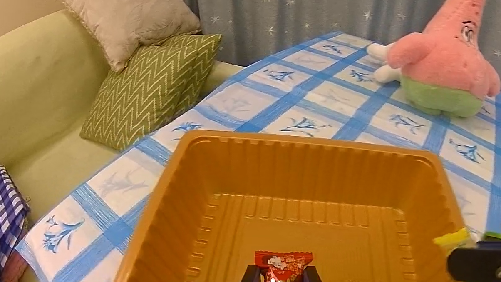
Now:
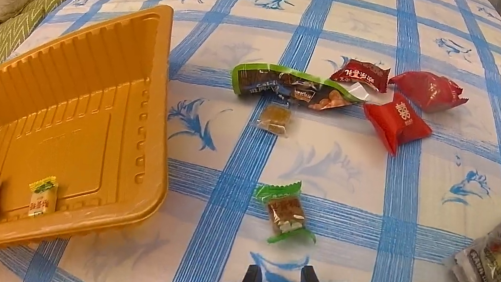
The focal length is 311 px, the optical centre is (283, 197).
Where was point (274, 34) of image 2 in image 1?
[477, 189]
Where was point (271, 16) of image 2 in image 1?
[472, 169]
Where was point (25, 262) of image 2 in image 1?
out of view
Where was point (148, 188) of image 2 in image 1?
out of view
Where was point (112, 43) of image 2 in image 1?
[381, 169]
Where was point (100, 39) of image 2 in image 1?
[373, 162]
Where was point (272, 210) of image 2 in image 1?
out of view
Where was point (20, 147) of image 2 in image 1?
[257, 230]
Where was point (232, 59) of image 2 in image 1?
hidden
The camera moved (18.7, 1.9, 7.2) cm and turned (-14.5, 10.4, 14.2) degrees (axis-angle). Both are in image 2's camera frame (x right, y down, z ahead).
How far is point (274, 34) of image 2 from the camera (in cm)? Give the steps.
In image 1: (477, 189)
Lens distortion: too large to triangulate
Depth: about 31.5 cm
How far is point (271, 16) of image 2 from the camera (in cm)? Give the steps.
In image 1: (472, 169)
Lens distortion: too large to triangulate
Depth: about 33.4 cm
